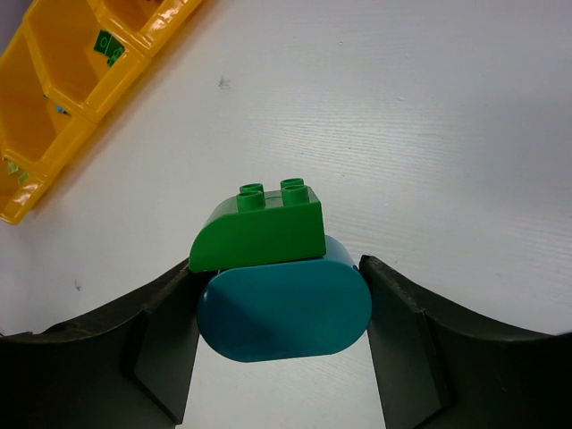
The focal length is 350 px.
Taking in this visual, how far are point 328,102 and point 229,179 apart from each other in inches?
5.23

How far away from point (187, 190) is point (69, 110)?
197 mm

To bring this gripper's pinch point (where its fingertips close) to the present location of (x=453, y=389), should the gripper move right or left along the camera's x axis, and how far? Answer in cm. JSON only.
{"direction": "right", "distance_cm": 3.1}

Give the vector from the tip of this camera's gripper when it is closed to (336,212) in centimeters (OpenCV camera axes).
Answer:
(4.9, -2.1, 17.4)

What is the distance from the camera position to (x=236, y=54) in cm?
39.5

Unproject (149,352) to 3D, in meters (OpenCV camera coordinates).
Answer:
(-0.033, 0.034, 0.086)

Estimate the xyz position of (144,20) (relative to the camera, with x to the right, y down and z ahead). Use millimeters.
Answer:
(-175, -244, 441)

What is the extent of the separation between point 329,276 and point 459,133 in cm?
21.7

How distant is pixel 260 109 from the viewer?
14.69 inches

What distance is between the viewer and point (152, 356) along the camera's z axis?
0.088m

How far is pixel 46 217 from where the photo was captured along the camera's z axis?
21.80 inches

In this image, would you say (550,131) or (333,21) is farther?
(333,21)

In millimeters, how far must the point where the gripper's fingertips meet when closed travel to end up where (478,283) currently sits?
191

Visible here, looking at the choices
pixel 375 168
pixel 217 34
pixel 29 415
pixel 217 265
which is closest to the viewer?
pixel 29 415

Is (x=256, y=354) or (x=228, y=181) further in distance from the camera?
(x=228, y=181)

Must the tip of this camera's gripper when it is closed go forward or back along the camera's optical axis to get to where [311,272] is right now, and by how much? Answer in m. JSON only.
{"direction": "back", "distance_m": 0.027}

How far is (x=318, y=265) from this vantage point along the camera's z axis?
0.122 m

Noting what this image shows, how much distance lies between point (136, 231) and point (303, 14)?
322mm

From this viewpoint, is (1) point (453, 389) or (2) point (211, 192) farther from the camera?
(2) point (211, 192)

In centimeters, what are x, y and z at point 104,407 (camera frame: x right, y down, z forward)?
(-3.5, 3.7, 6.7)

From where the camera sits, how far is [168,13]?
398 millimetres

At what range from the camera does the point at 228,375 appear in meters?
0.366

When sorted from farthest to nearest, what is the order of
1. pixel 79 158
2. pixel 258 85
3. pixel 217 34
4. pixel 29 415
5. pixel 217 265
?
pixel 79 158
pixel 217 34
pixel 258 85
pixel 217 265
pixel 29 415

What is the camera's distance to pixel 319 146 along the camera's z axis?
0.337m

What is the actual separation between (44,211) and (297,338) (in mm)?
582

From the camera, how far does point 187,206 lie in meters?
0.412

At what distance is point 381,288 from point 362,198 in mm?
207
